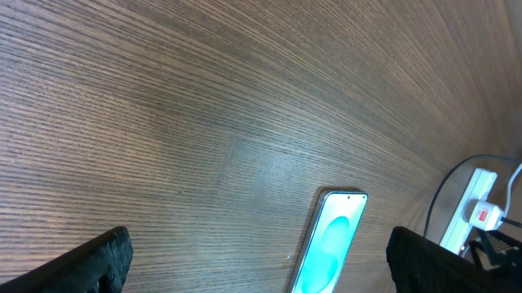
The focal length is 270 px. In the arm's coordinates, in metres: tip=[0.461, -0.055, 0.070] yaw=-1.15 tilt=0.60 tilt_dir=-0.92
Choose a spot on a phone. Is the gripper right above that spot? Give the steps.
Phone: pixel (341, 203)
Where the gripper would land: (184, 165)
Offset right in the image ≈ 0.144 m
Offset up in the image ≈ -0.070 m
Image right, in the arm's axes = (cos(yaw), sin(yaw)) = (cos(-1.15), sin(-1.15)) = (0.408, -0.913)
Image up, in the arm's axes = (-sin(yaw), cos(yaw)) = (0.913, 0.408)
Move = offset right × image right + offset up × image up = 0.144 × (0.408, -0.913) + (-0.070) × (0.913, 0.408) = (-0.005, -0.160) m
New position = tip + move = (0.461, -0.055) + (-0.005, -0.160) = (0.456, -0.215) m
Distance to move = √((-0.005)² + (-0.160)²) = 0.160 m
Lined up (within 0.02 m)? 0.160 ≥ 0.02, so no
